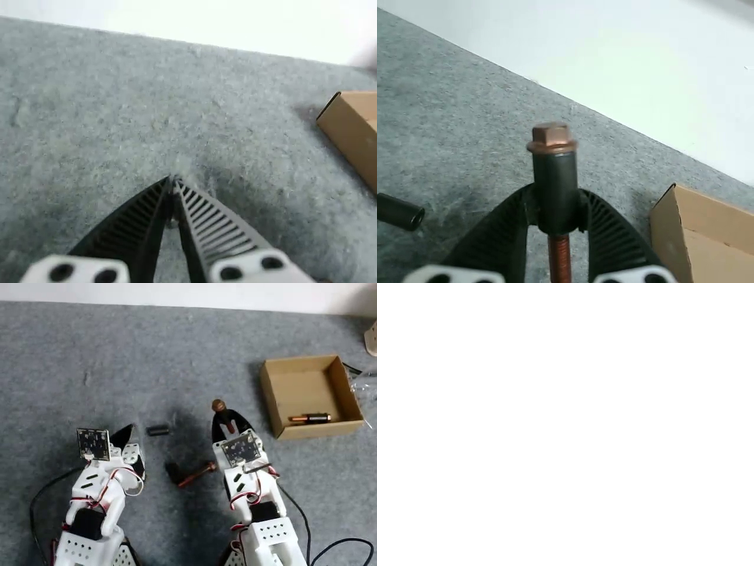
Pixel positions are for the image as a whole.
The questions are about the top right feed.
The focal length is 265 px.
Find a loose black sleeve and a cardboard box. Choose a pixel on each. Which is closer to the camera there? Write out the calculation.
Loose black sleeve: pixel (400, 211), depth ≈ 18.7 cm
Cardboard box: pixel (706, 232), depth ≈ 29.2 cm
Depths: 18.7 < 29.2
Closer: loose black sleeve
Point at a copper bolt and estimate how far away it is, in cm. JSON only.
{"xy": [551, 136], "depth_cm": 10.9}
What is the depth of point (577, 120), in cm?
40.6
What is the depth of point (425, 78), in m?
0.355
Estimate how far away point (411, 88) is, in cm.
32.7
